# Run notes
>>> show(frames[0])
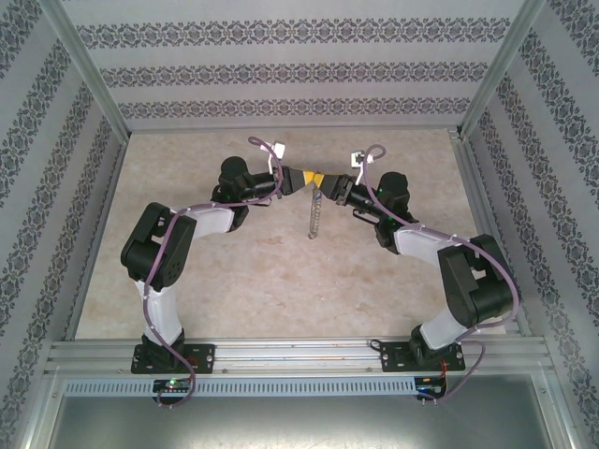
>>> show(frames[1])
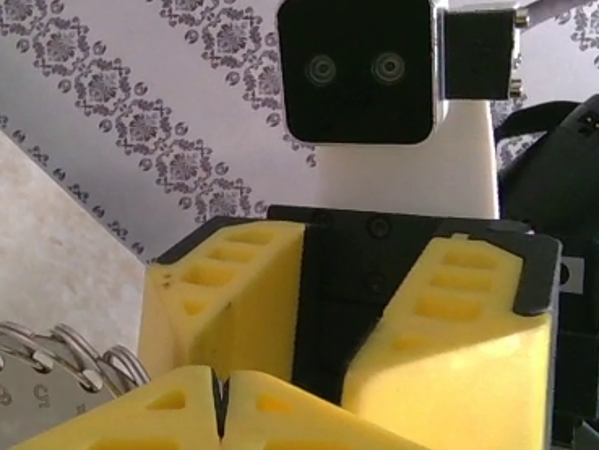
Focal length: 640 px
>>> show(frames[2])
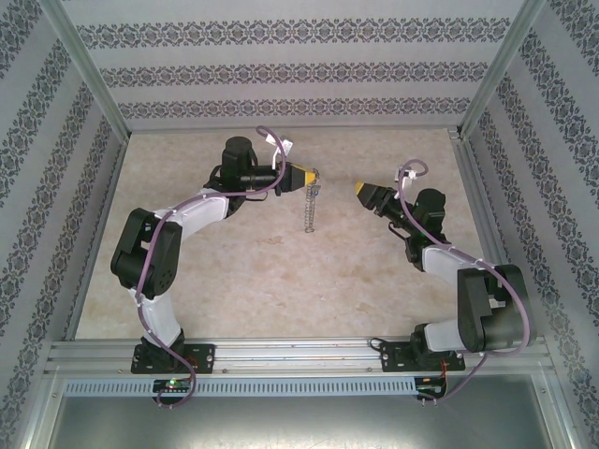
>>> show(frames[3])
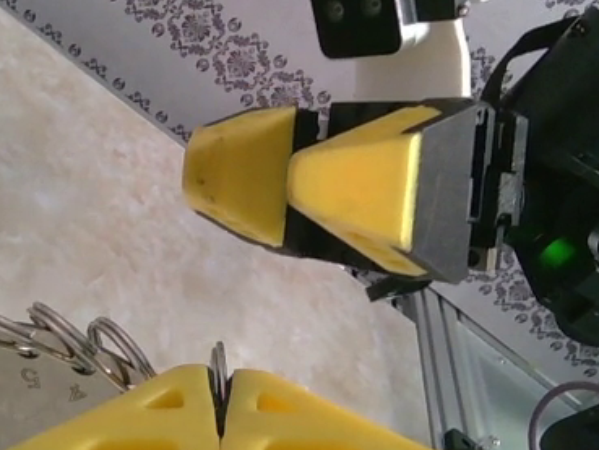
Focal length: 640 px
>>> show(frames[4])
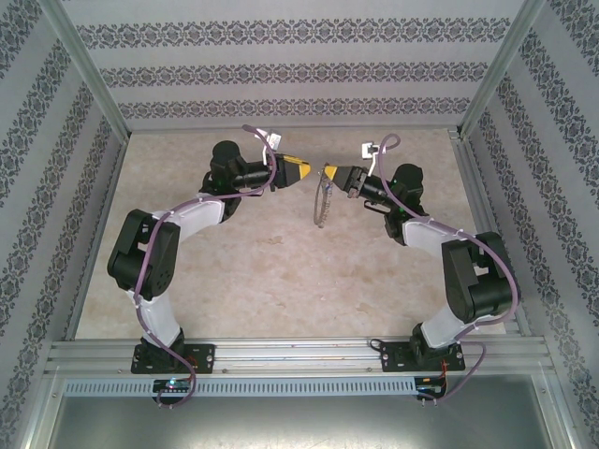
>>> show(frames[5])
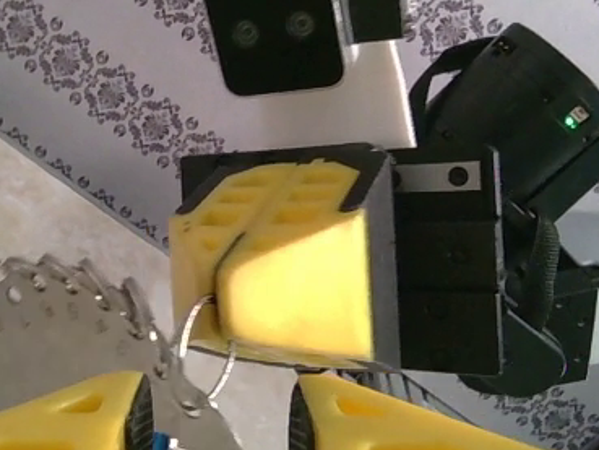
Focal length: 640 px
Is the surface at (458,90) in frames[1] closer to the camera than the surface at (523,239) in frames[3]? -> Yep.
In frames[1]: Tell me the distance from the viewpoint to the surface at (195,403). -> About 8.1 centimetres.
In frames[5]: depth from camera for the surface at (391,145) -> About 21.4 centimetres.
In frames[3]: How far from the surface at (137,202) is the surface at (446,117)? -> About 34.9 centimetres.
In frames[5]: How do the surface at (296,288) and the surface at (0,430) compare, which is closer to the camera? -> The surface at (0,430).
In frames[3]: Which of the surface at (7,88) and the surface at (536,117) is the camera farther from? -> The surface at (7,88).
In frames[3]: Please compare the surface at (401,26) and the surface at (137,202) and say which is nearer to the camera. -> The surface at (401,26).
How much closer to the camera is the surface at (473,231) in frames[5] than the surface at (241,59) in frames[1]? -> 43.8 centimetres.
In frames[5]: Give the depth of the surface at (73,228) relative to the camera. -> About 56.7 centimetres.
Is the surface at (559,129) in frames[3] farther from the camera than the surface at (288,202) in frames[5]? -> Yep.
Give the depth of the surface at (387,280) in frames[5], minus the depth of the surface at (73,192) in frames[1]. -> -51.2 centimetres.
